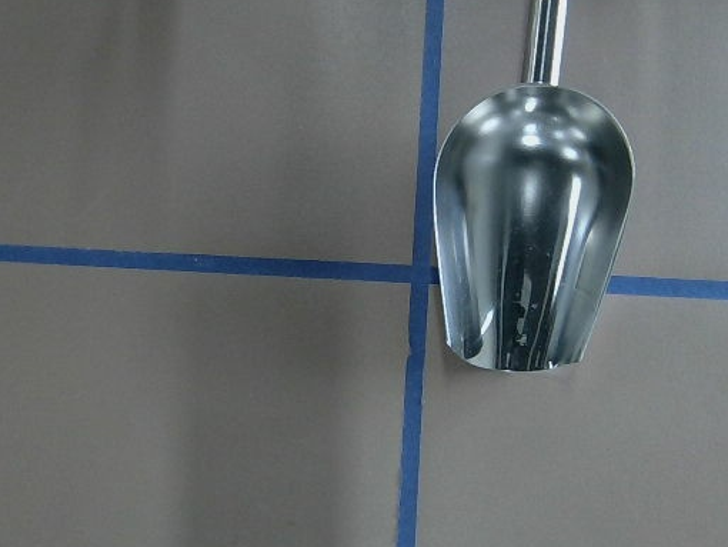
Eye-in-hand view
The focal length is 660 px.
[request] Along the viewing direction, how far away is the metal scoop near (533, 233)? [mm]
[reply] 335 mm.
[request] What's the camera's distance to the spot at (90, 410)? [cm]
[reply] 37.3 cm.
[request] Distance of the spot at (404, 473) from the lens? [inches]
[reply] 14.2 in.
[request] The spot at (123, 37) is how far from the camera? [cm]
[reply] 38.2 cm.
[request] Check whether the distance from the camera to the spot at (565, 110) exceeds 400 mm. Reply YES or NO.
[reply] NO.
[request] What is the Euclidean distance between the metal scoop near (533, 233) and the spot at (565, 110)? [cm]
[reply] 6.2 cm.
